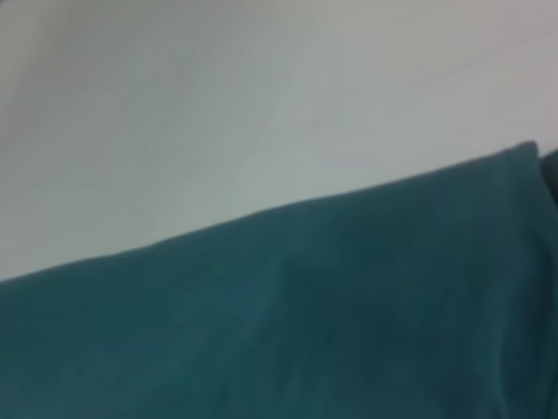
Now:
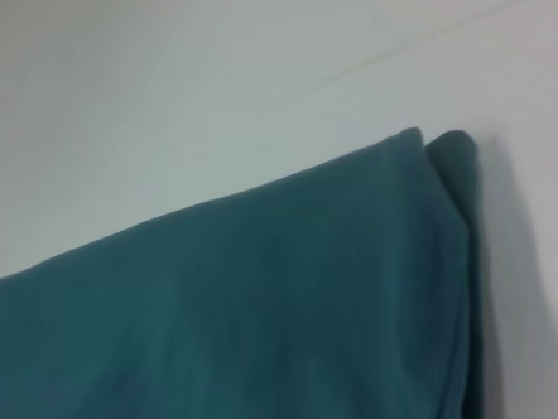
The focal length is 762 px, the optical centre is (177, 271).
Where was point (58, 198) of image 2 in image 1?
[177, 186]
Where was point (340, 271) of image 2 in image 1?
[475, 264]
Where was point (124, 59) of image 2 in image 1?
[238, 45]
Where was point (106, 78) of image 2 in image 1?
[220, 65]
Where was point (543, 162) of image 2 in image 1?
out of view
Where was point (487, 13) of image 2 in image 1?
out of view
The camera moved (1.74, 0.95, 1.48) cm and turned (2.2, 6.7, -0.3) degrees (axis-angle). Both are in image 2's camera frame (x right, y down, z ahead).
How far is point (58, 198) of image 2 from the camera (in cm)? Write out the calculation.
Match in image 1: (177, 186)
Lens distortion: small
With the camera's turn undone = (177, 186) rotated by (-2.2, -6.7, 0.3) degrees = (88, 215)
Disparity in x = 88 - 58 = 30 px
Pixels from centre = 88 - 177 = -89 px
Depth = (focal length × move right - pixels from centre × move ahead) / disparity = (762 × 1.74 - (-89) × 1.48) / 30 = (1325.88 - (-131.72)) / 30 = 1457.6 / 30 = 48.6 cm
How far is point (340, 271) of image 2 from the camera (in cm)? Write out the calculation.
Match in image 1: (475, 264)
Lens distortion: small
With the camera's turn undone = (475, 264) rotated by (-2.2, -6.7, 0.3) degrees = (376, 294)
Disparity in x = 376 - 340 = 36 px
Pixels from centre = 376 - 177 = 199 px
Depth = (focal length × move right - pixels from centre × move ahead) / disparity = (762 × 1.74 - 199 × 1.48) / 36 = (1325.88 - 294.52) / 36 = 1031.36 / 36 = 28.6 cm
